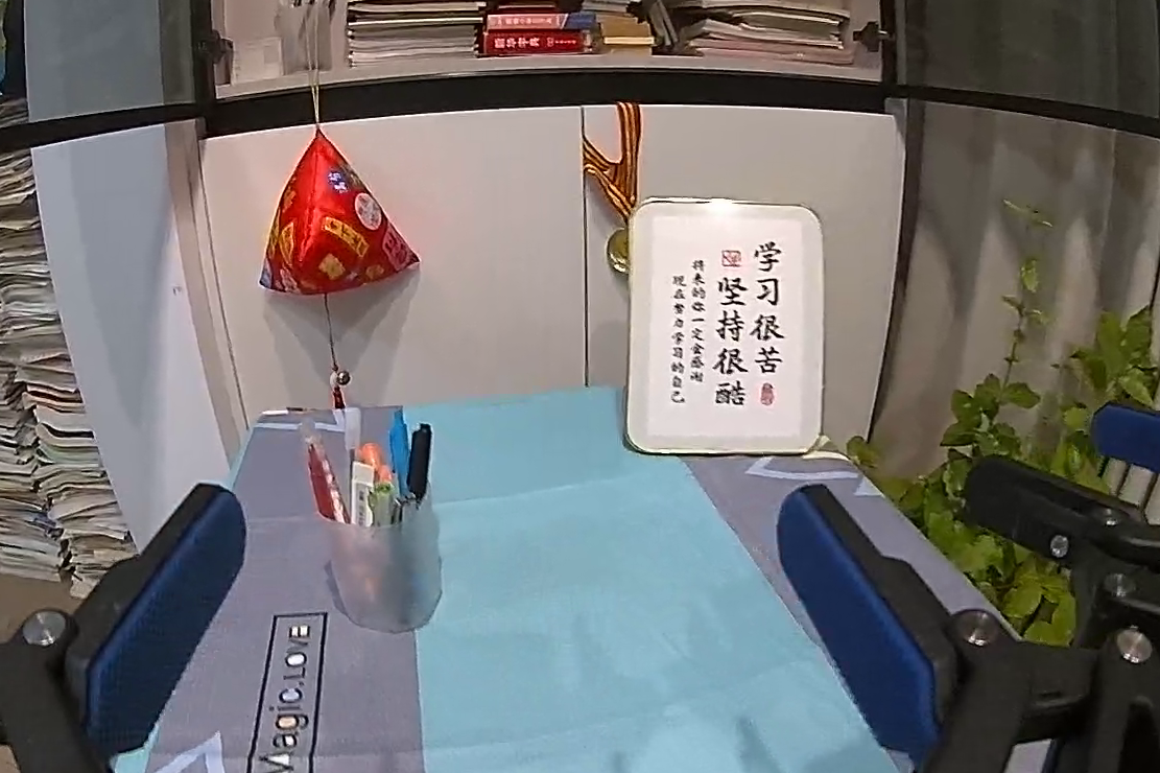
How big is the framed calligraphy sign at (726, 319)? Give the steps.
Real size ~ 24.4 cm
Opposite edges: (723, 454), (729, 199)
Size in the image = sqrt((729 - 723)**2 + (454 - 199)**2) = 255 px
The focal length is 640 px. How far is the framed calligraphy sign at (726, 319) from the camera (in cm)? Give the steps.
Distance from the camera = focal length * real size / size in the image = 640 * 24.4 / 255 = 61.2 cm
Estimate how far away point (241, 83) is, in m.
0.829
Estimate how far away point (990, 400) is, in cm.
60.1
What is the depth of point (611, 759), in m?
0.283
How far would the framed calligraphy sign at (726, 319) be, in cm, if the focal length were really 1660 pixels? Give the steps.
Distance from the camera = focal length * real size / size in the image = 1660 * 24.4 / 255 = 158.8 cm
